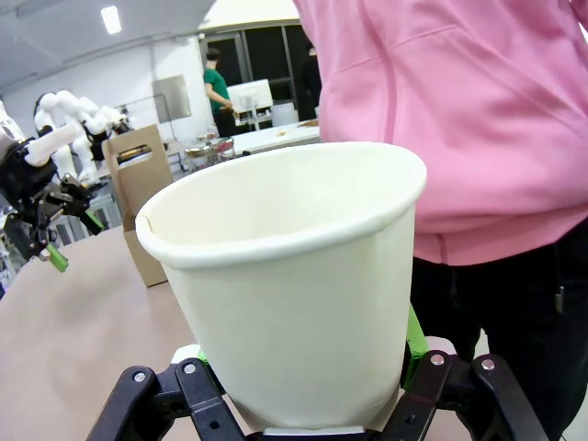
| the spot at (296, 70) z distance from camera | 20 feet |
| greater camera distance (the spot at (71, 352), the spot at (167, 53)) | the spot at (167, 53) |
| measured depth of the spot at (26, 78) | 13 feet |
| viewer distance to the spot at (187, 14) | 14 feet |
| distance the spot at (167, 53) to the spot at (296, 70) | 8 feet |
